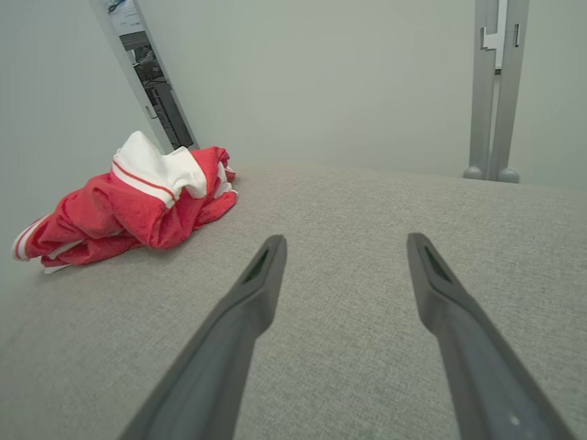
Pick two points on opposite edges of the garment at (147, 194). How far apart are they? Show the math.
Actual size ~ 26.3 cm
Opposite edges: (41, 263), (220, 147)
Size in the image = sqrt((220 - 41)**2 + (263 - 147)**2) = 213 px
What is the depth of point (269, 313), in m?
0.08
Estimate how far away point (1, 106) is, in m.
0.58
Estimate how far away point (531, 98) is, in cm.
52.4
